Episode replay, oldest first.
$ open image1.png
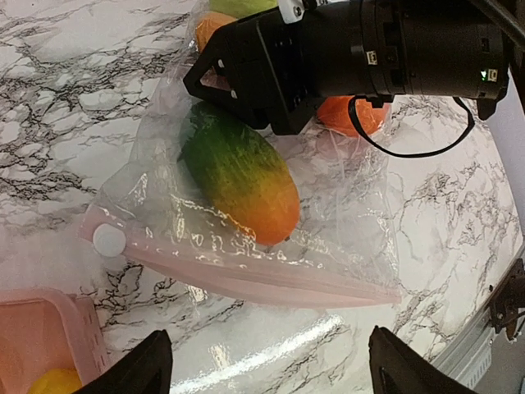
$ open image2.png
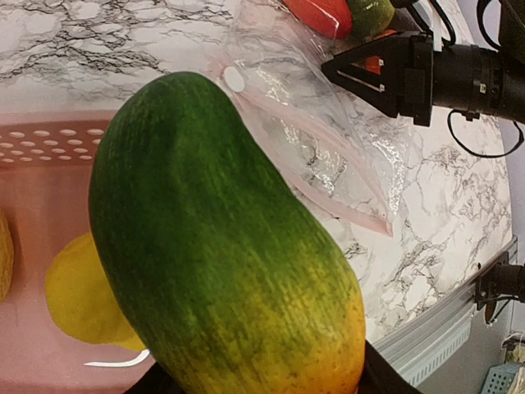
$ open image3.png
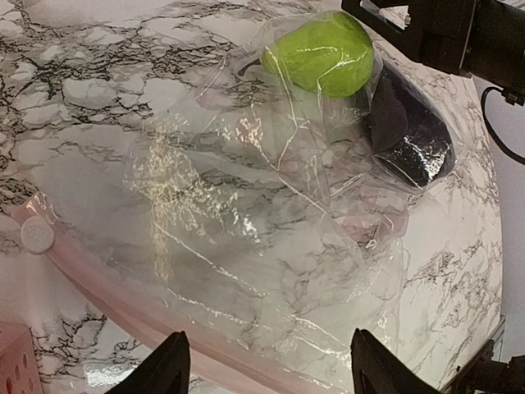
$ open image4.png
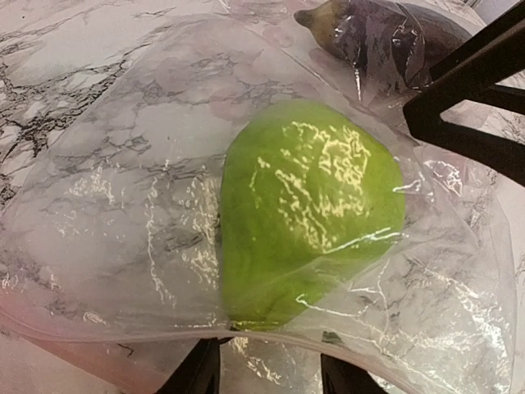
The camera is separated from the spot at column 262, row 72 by 17.4 centimeters.
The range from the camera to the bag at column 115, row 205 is 12.5 centimeters.
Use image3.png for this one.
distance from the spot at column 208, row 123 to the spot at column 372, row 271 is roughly 19.2 centimeters
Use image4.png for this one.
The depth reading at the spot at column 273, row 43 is 18.7 centimeters.
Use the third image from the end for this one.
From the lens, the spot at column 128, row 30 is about 18.4 centimeters away.
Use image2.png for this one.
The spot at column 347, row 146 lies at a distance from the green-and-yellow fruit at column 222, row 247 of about 24.2 centimeters.
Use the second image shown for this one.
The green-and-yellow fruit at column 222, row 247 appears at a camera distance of 5.5 centimeters.
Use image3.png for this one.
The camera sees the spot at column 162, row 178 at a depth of 16.6 centimeters.
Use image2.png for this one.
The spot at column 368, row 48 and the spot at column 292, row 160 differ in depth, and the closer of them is the spot at column 368, row 48.
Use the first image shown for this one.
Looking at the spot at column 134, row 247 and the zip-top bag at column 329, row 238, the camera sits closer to the spot at column 134, row 247.
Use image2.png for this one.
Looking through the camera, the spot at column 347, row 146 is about 26.9 centimeters away.
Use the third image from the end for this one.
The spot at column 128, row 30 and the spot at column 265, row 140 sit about 15.6 centimeters from each other.
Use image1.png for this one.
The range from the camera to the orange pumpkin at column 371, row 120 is 24.9 centimeters.
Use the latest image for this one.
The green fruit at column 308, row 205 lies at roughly 8.8 centimeters from the camera.
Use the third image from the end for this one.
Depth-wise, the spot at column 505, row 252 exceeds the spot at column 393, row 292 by 17.8 centimeters.
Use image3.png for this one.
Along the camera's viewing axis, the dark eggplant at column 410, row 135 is 20.4 centimeters out.
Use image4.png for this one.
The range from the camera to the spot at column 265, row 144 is 9.3 centimeters.
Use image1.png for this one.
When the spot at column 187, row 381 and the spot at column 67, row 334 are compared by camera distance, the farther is the spot at column 187, row 381.
